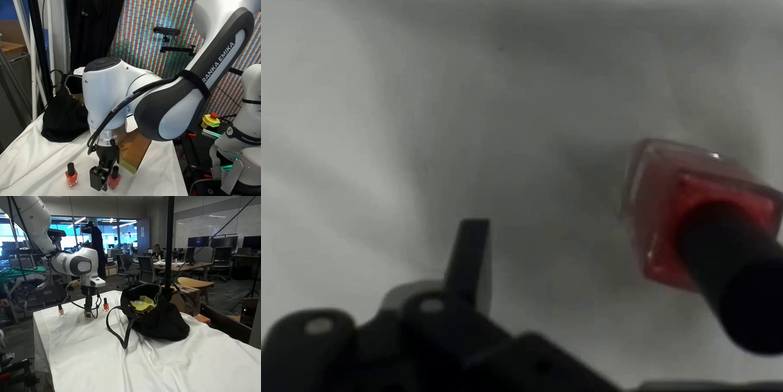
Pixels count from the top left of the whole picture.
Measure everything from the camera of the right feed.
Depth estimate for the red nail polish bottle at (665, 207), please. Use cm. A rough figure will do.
14 cm
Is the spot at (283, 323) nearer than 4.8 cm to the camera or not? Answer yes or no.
no
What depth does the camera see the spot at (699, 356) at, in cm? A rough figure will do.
19 cm
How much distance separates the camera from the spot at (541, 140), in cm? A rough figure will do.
18 cm
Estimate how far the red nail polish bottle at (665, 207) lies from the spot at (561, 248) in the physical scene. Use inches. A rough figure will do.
2 in
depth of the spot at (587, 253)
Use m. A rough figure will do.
0.19 m
